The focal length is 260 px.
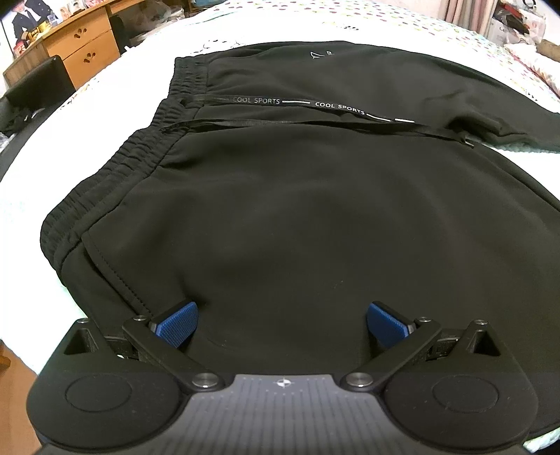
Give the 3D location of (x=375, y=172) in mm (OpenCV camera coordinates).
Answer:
(72, -55, 190)

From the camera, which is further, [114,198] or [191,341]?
[114,198]

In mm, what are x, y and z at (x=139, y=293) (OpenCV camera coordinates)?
(-80, 28, 128)

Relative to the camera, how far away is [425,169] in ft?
0.633

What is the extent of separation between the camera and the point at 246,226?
0.160 meters

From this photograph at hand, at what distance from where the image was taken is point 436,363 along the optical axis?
6.1 centimetres

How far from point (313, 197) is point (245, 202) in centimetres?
4.6

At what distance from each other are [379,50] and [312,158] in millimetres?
299

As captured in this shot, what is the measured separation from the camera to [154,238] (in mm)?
144

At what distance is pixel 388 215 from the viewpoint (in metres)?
0.171

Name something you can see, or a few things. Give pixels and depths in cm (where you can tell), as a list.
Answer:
- black trousers (297,209): 17.0 cm
- bed (385,25)

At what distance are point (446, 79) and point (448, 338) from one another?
1.352 ft

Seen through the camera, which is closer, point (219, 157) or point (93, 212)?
point (93, 212)

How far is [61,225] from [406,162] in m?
0.271

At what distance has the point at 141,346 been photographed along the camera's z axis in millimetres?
72

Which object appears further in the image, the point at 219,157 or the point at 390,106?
the point at 390,106

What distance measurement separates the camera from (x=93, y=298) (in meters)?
0.120

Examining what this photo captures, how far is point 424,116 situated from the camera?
218 mm
